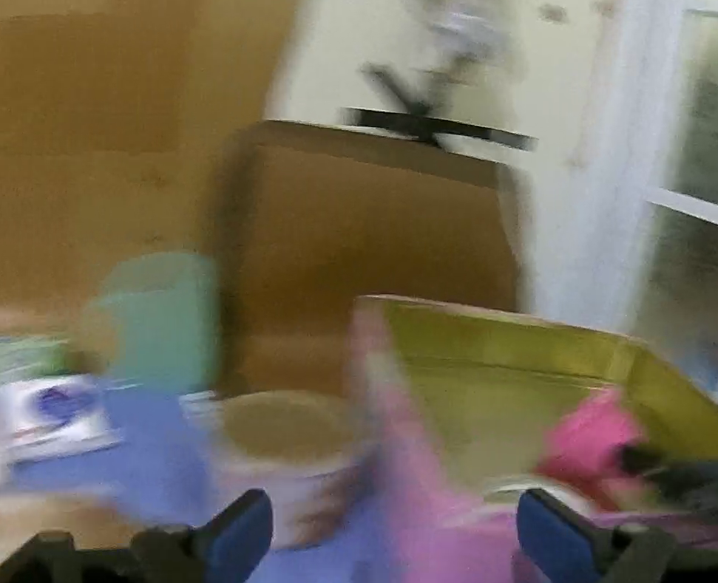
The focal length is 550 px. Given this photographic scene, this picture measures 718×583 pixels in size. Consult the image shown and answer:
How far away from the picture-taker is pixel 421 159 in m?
0.520

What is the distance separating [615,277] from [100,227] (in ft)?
1.765

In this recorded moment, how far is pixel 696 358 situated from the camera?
49.0 cm

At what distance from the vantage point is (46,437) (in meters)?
0.297

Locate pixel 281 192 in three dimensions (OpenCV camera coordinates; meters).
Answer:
(-0.069, -0.088, 0.476)

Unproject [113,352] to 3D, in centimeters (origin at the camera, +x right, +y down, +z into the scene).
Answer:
(-20.0, 4.4, 41.1)

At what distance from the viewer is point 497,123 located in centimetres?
55.0

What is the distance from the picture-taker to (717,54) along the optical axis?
0.469 meters

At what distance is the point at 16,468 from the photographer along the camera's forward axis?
0.276 metres

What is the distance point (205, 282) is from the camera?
41.3 centimetres

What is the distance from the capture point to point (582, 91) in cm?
56.5

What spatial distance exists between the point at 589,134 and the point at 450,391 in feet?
1.131

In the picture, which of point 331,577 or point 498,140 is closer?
point 331,577

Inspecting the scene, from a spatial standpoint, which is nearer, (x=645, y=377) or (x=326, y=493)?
(x=326, y=493)

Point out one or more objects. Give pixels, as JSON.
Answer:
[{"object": "pink tin", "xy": [441, 454]}]

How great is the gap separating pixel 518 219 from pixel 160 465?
0.435m

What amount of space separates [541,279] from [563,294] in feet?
0.107

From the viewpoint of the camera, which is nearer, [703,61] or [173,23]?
[173,23]
